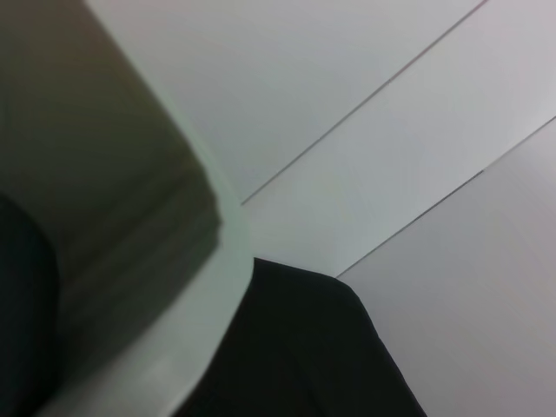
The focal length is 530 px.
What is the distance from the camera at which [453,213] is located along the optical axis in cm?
79.0

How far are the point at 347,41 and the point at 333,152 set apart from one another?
0.14m

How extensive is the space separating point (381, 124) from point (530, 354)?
0.43 meters

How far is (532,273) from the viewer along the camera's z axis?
0.75 m

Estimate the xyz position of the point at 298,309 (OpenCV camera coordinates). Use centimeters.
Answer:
(3.1, 11.8, 63.2)

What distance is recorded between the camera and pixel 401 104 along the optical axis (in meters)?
0.54

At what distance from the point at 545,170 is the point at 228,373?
0.56 m

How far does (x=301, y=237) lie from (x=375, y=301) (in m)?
0.23

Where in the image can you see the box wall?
(131,261)

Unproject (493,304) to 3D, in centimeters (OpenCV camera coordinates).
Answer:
(31.9, 13.5, 76.8)

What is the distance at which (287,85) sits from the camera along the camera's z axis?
16.88 inches

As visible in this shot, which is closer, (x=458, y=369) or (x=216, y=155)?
(x=216, y=155)

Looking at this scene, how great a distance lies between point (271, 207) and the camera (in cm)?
56.8

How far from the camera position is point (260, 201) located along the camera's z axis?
54.8 cm

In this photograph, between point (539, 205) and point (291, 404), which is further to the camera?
point (539, 205)

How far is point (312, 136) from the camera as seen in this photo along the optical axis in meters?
0.50

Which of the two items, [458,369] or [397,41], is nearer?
[397,41]

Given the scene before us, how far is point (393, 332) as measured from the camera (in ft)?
2.66
